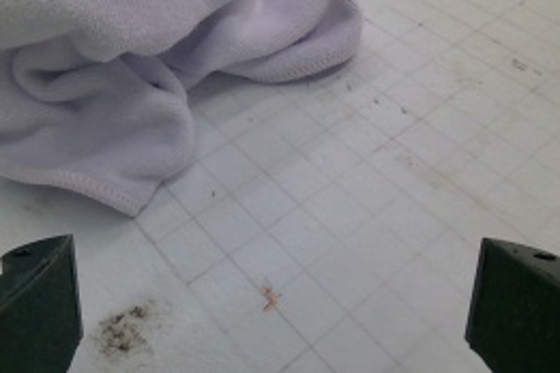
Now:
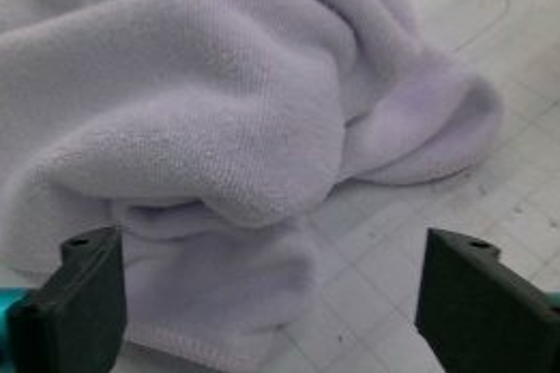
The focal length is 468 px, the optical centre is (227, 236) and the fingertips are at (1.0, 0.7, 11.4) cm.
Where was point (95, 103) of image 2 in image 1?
out of view
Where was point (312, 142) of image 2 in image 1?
out of view
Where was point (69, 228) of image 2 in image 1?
out of view
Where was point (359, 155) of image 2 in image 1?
[231, 43]
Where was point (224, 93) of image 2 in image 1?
out of view
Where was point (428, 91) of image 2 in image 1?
out of view
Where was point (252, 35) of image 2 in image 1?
out of view
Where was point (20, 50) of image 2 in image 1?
out of view
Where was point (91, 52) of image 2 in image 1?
out of view
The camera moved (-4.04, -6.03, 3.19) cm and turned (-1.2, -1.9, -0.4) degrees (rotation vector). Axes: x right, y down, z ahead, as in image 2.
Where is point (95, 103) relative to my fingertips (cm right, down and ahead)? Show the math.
Match in image 1: out of view, so can't triangulate
Depth ≈ 13.5 cm
Right of the camera = (x - centre x) × depth / focal length = (95 - 227) × 13.5 / 468 = -3.8 cm
Down from the camera = (y - centre y) × depth / focal length = (103 - 236) × 13.5 / 468 = -3.8 cm
From the fingertips = (right, down, depth) - fingertips = (-3.8, -3.8, 13.5) - (1.0, 0.7, 11.4) = (-4.8, -4.5, 2.1) cm
Between the fingers? no
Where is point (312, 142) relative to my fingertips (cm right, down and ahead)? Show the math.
Match in image 1: out of view, so can't triangulate
Depth ≈ 13.2 cm
Right of the camera = (x - centre x) × depth / focal length = (312 - 227) × 13.2 / 468 = 2.4 cm
Down from the camera = (y - centre y) × depth / focal length = (142 - 236) × 13.2 / 468 = -2.7 cm
From the fingertips = (right, down, depth) - fingertips = (2.4, -2.7, 13.2) - (1.0, 0.7, 11.4) = (1.4, -3.4, 1.8) cm
Between the fingers? no
